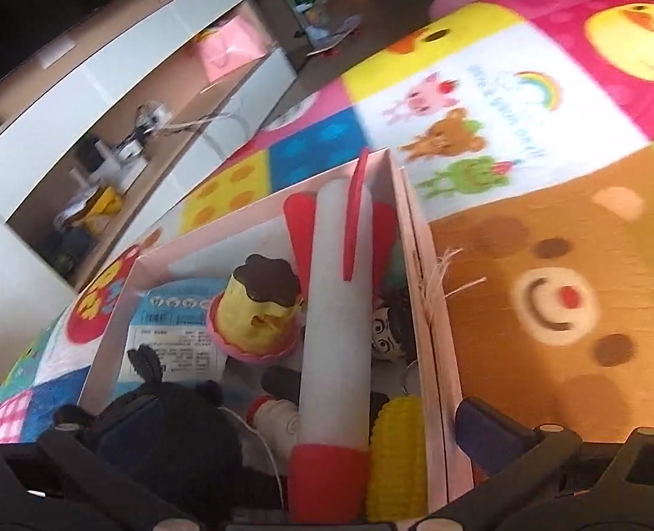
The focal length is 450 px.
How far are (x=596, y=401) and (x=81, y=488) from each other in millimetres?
191

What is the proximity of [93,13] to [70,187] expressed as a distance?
70.5 centimetres

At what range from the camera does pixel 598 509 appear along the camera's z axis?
5.4 cm

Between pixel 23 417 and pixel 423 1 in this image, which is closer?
pixel 23 417

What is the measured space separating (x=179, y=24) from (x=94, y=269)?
110.8 cm

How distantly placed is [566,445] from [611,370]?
124 mm

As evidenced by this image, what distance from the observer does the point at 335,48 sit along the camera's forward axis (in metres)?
2.357

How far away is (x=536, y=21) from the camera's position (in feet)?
1.160

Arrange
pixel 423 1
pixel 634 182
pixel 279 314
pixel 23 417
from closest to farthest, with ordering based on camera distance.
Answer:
pixel 279 314
pixel 634 182
pixel 23 417
pixel 423 1

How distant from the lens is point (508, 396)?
18.5cm

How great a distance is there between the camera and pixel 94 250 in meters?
1.314

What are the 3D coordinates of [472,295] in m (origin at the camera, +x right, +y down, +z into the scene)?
(0.079, 0.016, 0.234)

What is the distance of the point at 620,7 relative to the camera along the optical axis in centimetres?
31.1

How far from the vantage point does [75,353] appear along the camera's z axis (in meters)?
0.383

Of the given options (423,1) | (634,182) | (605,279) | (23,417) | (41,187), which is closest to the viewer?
(605,279)

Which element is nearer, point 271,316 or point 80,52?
point 271,316

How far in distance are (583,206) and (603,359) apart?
116mm

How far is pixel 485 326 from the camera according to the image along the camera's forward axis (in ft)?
0.712

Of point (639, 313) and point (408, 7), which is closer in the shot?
point (639, 313)

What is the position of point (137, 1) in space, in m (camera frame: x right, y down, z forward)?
(-0.810, -1.180, 1.589)

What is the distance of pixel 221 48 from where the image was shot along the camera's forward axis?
6.490ft

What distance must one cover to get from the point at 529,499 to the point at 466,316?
0.168m

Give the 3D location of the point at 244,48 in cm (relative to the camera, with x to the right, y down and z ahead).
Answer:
(-39.9, -109.3, 202.0)
